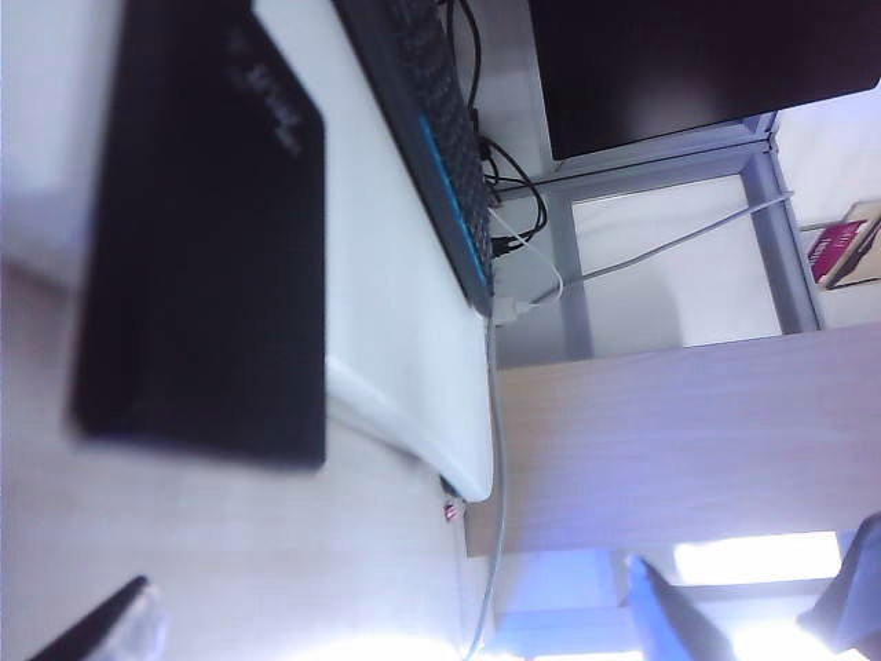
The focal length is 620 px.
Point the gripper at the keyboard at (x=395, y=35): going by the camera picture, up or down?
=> In the camera picture, the vertical way to aim at the keyboard is up.
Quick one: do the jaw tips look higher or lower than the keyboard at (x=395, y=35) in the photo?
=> The jaw tips are lower in the photo.
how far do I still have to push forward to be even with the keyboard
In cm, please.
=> The remaining forward travel before the fingers are even with the keyboard is 25.8 centimetres.
